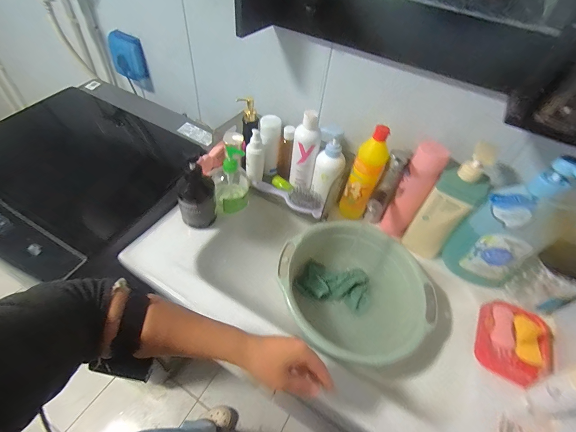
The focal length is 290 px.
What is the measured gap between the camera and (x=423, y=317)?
1.827ft

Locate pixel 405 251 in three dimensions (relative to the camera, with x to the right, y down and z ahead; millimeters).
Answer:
(264, 80, 663)

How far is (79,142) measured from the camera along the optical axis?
113.5cm

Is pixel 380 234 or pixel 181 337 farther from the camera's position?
pixel 380 234

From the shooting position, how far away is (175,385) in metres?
1.13

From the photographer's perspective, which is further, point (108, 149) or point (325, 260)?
point (108, 149)

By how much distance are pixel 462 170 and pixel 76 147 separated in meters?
1.28

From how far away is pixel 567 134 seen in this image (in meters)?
0.39

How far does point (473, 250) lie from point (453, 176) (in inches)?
6.07

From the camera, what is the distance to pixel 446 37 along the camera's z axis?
1.409 ft

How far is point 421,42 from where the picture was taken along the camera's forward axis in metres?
0.46

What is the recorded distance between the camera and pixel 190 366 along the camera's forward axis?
115.5 cm

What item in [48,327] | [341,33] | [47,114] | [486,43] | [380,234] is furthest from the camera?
[47,114]

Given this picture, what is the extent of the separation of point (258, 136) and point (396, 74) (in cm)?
30.2

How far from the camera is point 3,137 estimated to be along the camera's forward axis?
0.92 meters

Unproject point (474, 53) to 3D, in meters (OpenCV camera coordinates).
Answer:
(0.278, -0.244, 0.440)

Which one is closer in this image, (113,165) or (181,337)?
(181,337)

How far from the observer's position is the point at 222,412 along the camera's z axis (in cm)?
104.3

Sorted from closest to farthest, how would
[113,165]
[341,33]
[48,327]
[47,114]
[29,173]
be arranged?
[48,327]
[341,33]
[47,114]
[29,173]
[113,165]

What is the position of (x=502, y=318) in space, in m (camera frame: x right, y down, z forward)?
(0.402, 0.192, 0.552)

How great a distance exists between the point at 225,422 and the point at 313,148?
988 millimetres

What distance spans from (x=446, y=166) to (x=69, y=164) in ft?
4.35

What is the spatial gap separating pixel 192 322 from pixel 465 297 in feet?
1.83
